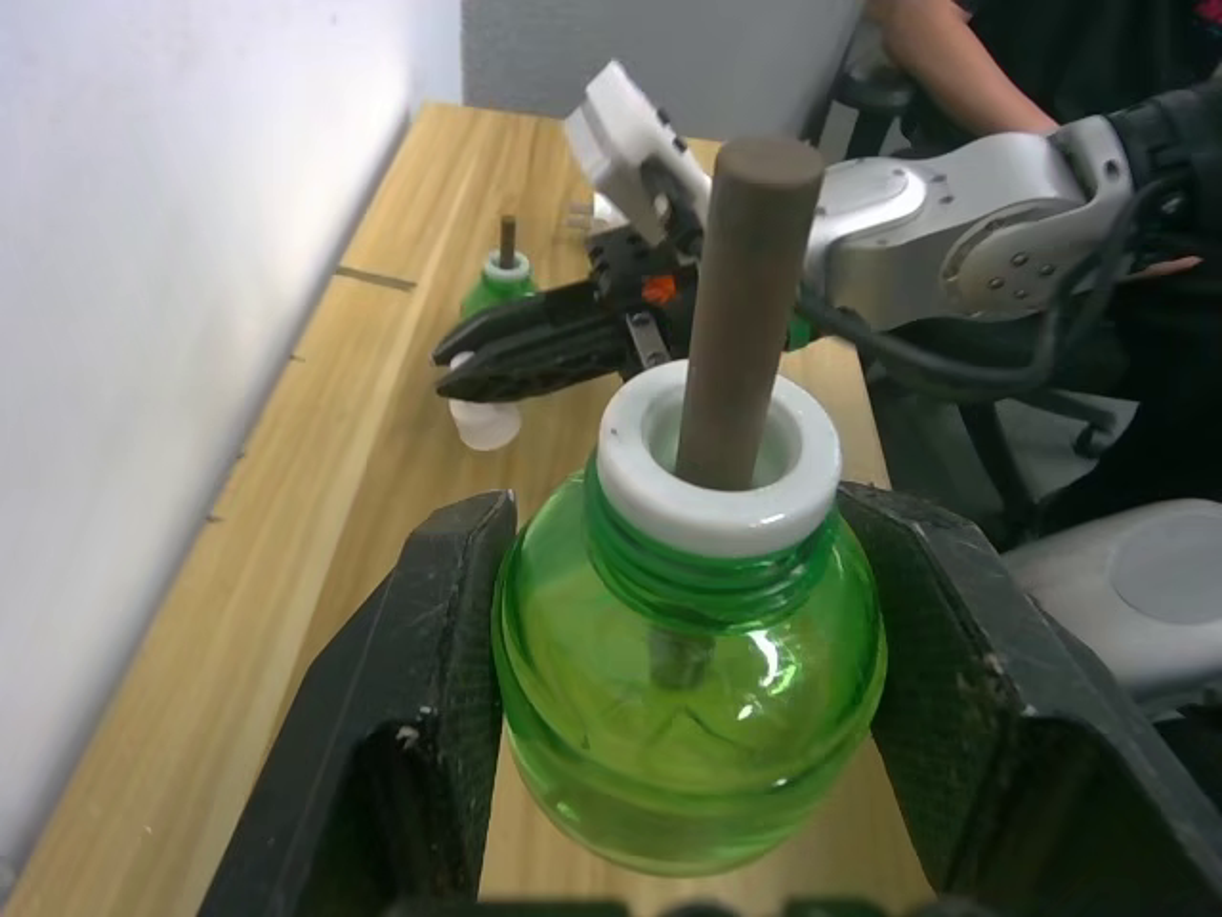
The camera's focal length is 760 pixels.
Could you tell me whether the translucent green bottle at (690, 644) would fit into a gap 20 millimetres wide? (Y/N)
N
